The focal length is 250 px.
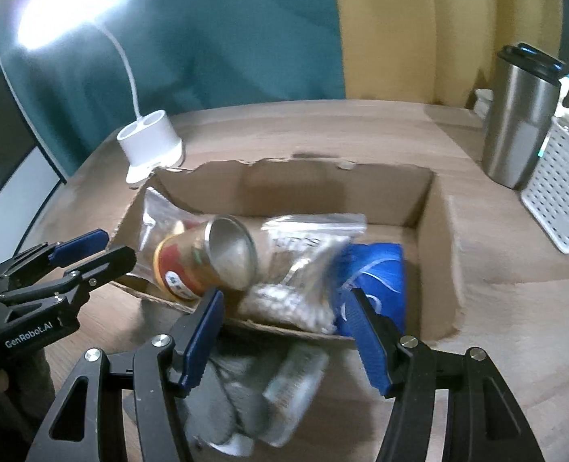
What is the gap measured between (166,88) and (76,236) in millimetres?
346

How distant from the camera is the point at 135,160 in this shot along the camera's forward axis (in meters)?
0.341

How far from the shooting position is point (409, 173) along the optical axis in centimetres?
16.5

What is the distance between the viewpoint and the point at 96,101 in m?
0.445

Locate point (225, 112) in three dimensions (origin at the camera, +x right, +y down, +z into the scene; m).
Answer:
(-0.115, -0.232, 0.441)

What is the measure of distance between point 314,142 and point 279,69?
0.173 meters

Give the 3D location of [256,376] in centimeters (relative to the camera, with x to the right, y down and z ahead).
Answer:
(-1.6, 8.1, 12.2)

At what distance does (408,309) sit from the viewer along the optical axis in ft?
0.547

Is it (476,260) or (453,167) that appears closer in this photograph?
(476,260)

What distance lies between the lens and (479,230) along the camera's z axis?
0.633 feet

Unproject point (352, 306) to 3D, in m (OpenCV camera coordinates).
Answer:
(0.030, 0.033, 0.104)

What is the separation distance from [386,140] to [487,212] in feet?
0.541

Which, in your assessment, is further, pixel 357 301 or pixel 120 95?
pixel 120 95

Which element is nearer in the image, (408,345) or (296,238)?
(408,345)

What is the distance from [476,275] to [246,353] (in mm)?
196

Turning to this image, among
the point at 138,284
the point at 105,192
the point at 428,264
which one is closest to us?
the point at 428,264

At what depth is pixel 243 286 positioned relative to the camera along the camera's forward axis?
0.539ft

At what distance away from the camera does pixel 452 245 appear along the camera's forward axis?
0.397 feet

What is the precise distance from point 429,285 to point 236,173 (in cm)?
17.9

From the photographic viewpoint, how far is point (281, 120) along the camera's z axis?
376mm

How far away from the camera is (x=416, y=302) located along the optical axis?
169 mm

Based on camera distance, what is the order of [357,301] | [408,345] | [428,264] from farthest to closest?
[428,264]
[357,301]
[408,345]

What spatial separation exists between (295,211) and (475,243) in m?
0.179
